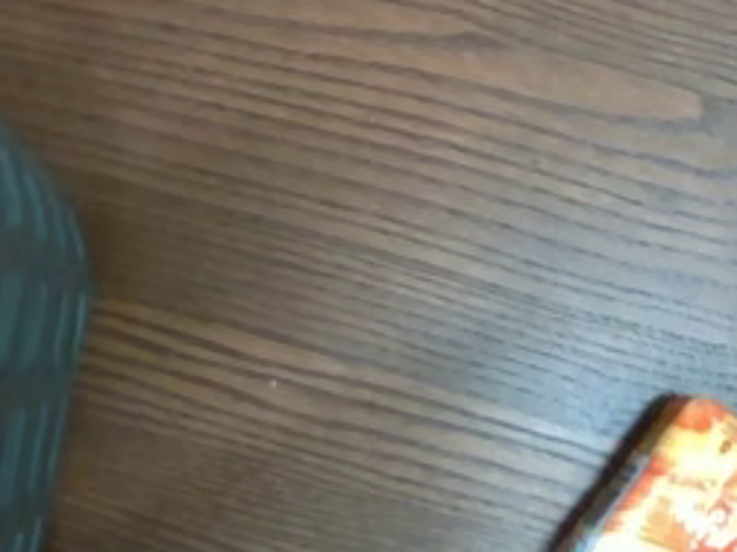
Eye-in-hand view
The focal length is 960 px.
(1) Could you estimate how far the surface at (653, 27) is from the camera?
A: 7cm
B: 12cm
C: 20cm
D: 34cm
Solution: D: 34cm
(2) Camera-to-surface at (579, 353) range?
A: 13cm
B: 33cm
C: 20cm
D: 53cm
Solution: B: 33cm
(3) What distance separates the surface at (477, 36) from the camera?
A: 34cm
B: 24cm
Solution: A: 34cm
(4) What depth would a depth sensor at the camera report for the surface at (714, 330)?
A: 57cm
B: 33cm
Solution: B: 33cm
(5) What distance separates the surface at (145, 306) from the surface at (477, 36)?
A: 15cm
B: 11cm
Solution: A: 15cm
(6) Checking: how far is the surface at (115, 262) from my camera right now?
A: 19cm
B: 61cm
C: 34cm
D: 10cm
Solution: C: 34cm
